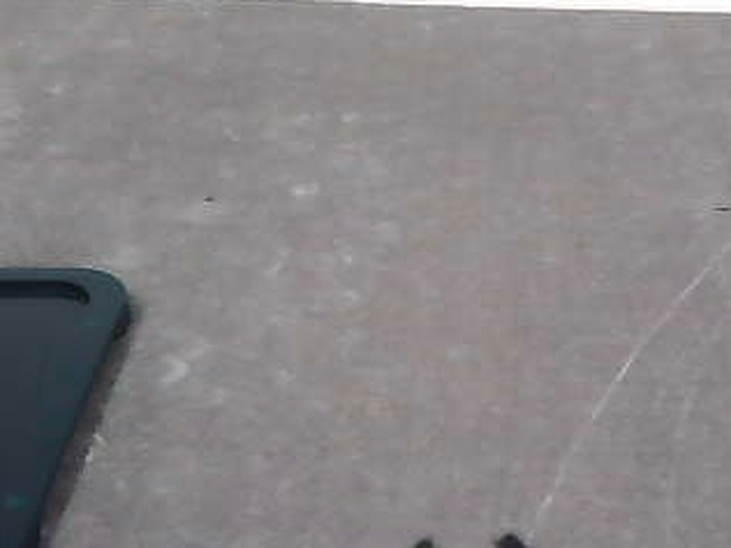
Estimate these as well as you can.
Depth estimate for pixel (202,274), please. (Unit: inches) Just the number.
15.9

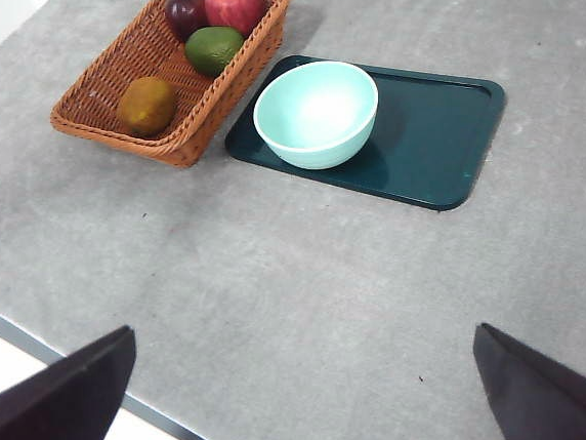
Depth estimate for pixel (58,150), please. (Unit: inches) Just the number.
23.1

